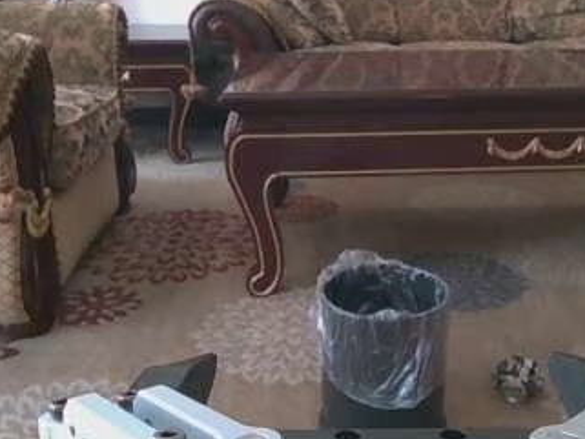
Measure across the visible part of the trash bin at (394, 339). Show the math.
Actual size ≈ 19.9 cm
Opposite edges: (321, 339), (445, 339)
Size in pixels = 445 - 321 = 124 px
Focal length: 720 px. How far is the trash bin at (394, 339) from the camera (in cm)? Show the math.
Depth = focal length × actual size / size in pixels = 720 × 19.9 / 124 = 115.5 cm
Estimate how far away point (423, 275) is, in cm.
127.6
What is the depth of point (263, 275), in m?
1.764
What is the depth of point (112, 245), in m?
2.098
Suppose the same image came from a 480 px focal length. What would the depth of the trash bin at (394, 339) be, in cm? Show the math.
Depth = focal length × actual size / size in pixels = 480 × 19.9 / 124 = 77.0 cm
